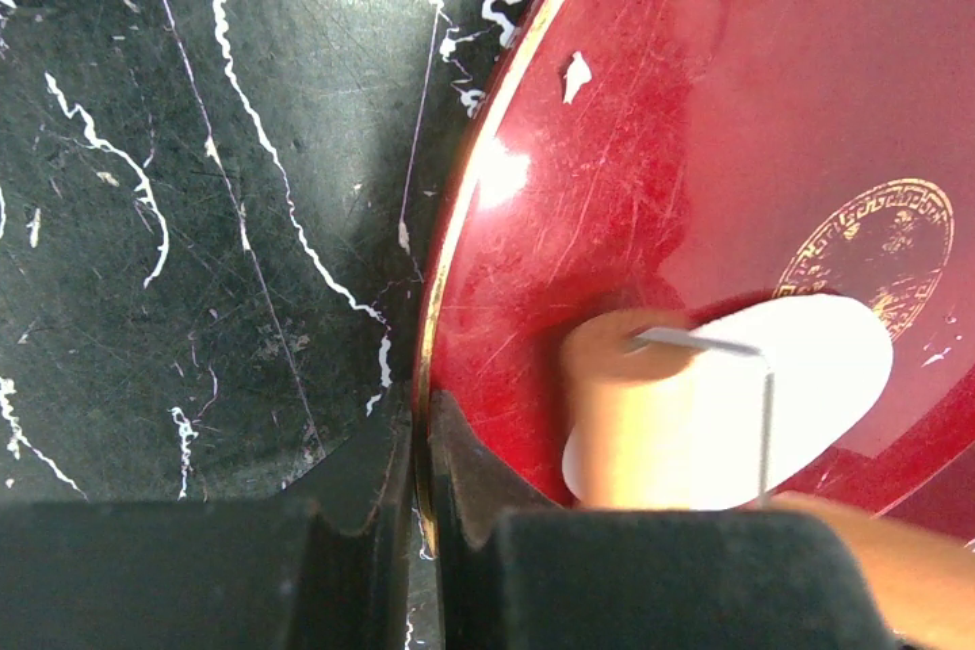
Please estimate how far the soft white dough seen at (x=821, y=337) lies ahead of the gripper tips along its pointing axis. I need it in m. ~0.030 m
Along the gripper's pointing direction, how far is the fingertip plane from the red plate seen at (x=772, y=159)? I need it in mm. ~43 mm
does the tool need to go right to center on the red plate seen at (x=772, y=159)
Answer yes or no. yes
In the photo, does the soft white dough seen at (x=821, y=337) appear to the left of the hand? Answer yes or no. no
